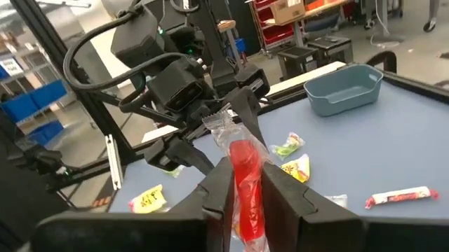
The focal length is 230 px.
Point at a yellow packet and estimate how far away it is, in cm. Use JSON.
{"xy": [149, 201], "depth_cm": 45.1}
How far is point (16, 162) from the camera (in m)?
0.603
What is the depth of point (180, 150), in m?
0.270
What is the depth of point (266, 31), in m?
3.800
